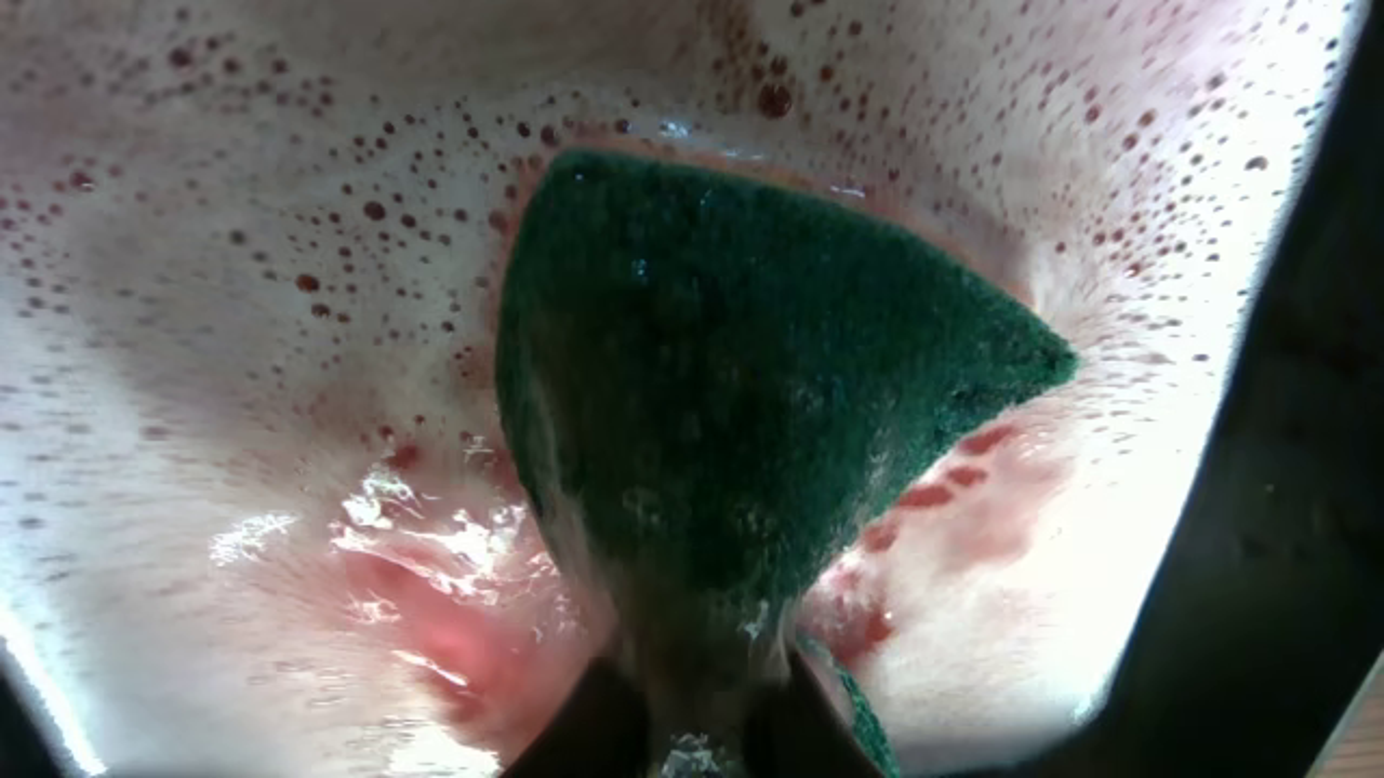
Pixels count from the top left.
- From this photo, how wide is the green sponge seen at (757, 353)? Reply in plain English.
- About 5.3cm across.
